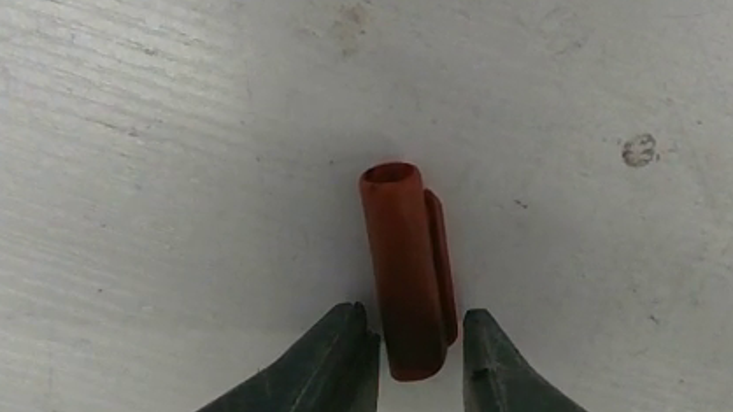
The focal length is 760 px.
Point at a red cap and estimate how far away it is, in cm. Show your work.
Location: (405, 269)
Edge pixels: (395, 161), (429, 378)
Size in pixels = √((429 − 395)² + (378 − 161)²) = 220 px
Real size ≈ 4.3 cm
Depth = focal length × real size ÷ size in pixels = 760 × 4.3 ÷ 220 = 14.9 cm
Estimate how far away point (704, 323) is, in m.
0.16
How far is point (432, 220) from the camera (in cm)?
14.1
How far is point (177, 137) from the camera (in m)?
0.13
